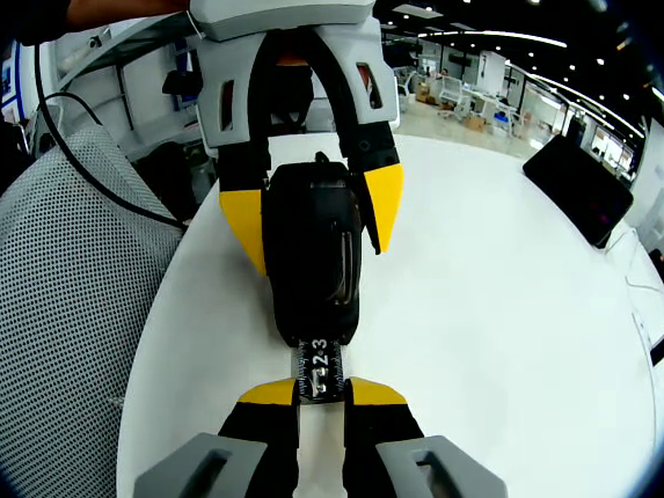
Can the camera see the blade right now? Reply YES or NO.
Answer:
YES
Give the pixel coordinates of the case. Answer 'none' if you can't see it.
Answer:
(314, 260)
